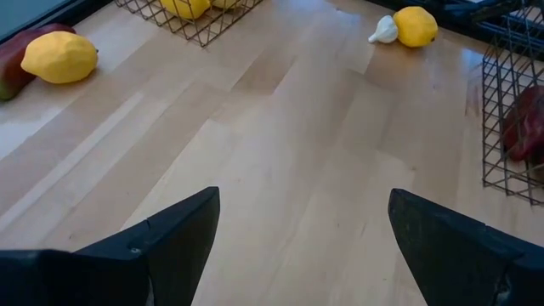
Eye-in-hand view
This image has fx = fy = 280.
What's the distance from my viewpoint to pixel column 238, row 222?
9.9 in, roughly.
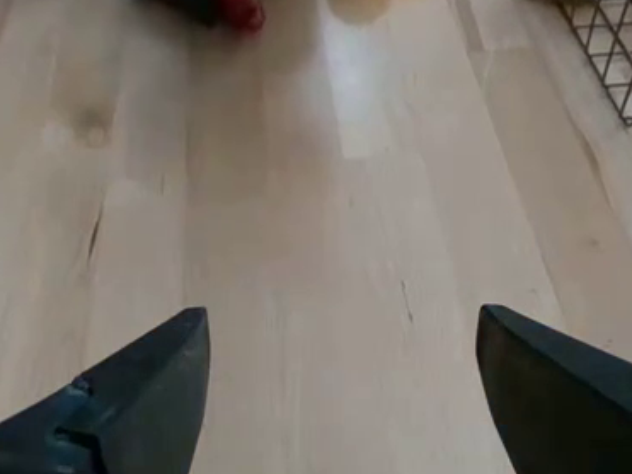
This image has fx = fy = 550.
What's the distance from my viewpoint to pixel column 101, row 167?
12.8 in, roughly.
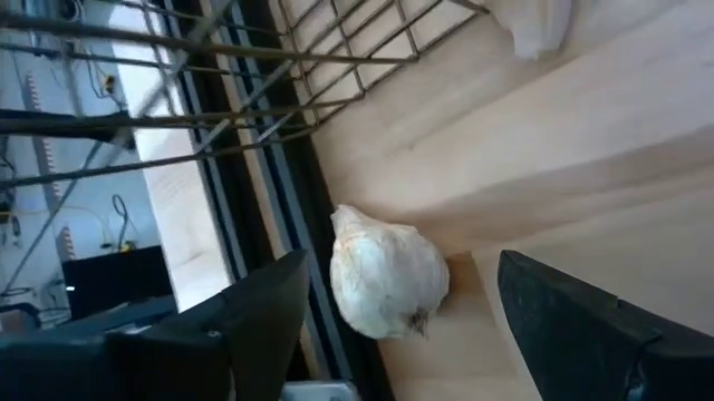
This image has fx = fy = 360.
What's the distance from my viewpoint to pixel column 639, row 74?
3.9 in, roughly.
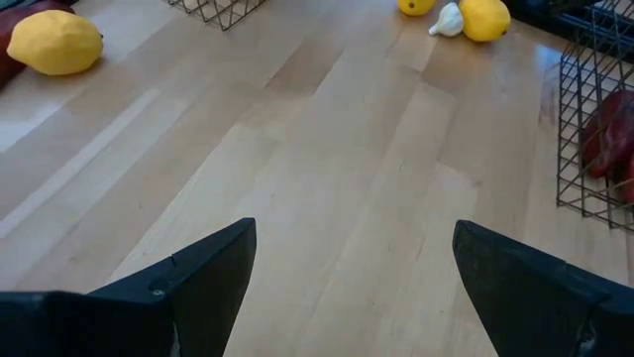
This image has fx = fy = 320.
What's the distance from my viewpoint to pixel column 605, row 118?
12.6 in, roughly.
